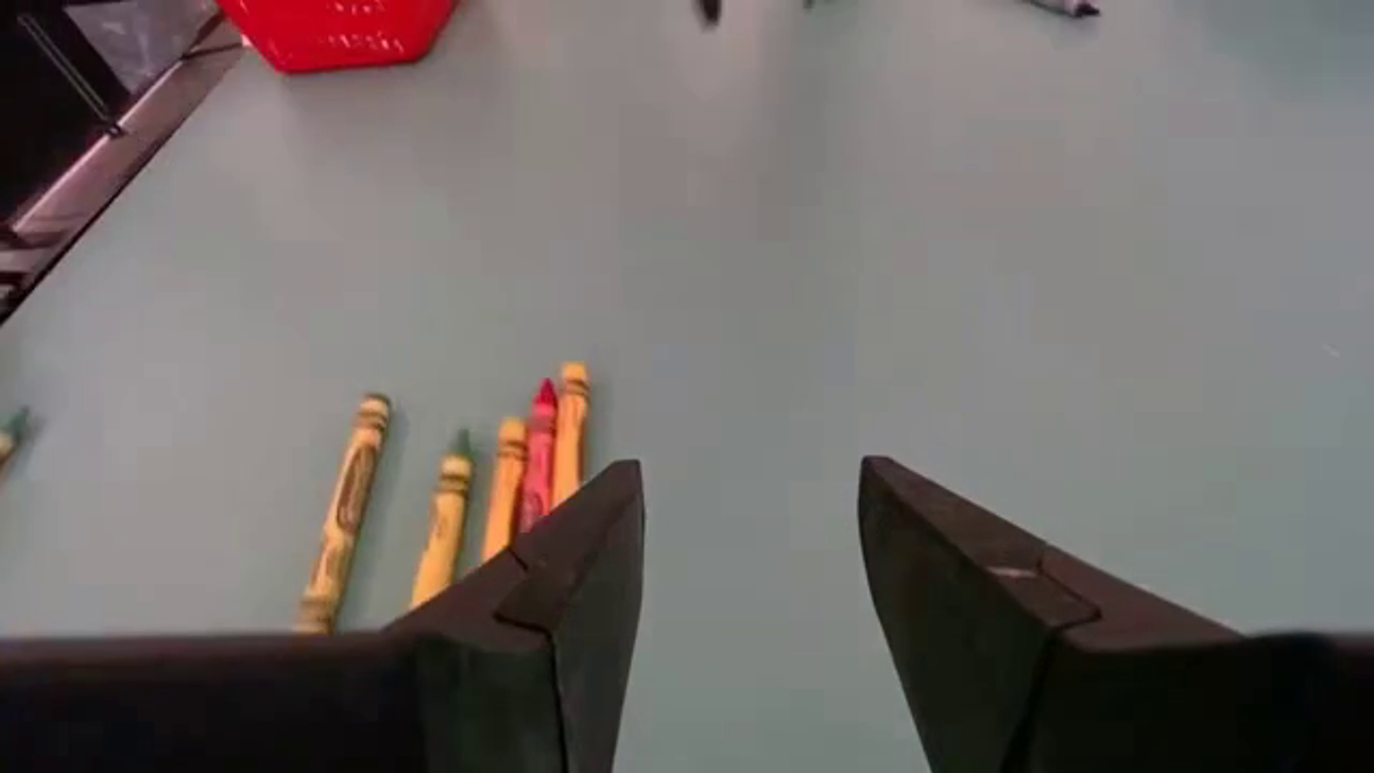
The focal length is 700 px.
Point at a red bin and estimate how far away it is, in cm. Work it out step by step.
Location: (308, 33)
Opposite edges: (245, 36), (436, 36)
Span in the image = 436 - 245 = 191 px
Real span ≈ 10.0 cm
Distance = focal length · real span / span in the image = 700 · 10.0 / 191 = 36.6 cm
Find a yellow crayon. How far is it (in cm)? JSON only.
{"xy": [346, 514], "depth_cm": 19.5}
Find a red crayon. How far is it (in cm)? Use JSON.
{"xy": [537, 486], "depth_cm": 19.2}
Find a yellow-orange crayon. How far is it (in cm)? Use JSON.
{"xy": [456, 469], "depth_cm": 20.0}
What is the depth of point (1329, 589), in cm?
15.9
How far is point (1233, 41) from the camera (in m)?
0.317
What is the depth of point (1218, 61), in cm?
30.8
